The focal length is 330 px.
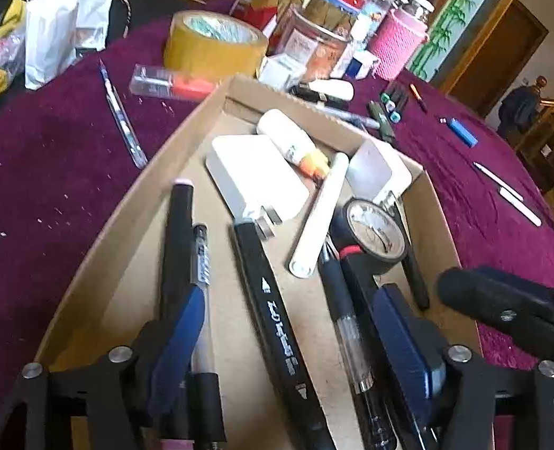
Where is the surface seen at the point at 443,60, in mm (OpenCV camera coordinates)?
(799, -780, 1268)

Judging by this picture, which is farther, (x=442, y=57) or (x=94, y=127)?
(x=442, y=57)

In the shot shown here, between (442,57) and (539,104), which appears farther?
(539,104)

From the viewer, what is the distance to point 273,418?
13.4 cm

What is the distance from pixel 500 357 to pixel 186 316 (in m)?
0.28

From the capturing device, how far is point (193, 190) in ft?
0.65

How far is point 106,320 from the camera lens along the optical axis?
13.4 centimetres

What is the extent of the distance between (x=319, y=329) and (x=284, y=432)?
2.49 inches

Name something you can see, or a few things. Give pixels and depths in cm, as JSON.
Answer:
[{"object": "black marker", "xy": [284, 341], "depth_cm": 14.8}, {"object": "cardboard tray", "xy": [102, 249], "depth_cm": 12.2}]

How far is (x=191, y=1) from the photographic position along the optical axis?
43.14 inches

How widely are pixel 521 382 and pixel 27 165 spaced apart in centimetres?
26.3

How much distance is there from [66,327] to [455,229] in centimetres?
35.9

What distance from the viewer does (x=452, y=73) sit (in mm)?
1220

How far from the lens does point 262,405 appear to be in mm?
136

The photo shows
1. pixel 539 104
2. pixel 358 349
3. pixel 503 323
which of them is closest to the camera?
pixel 503 323

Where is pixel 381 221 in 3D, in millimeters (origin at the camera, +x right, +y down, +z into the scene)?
(82, -2, 247)

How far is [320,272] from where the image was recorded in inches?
7.85

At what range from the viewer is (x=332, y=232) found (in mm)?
225
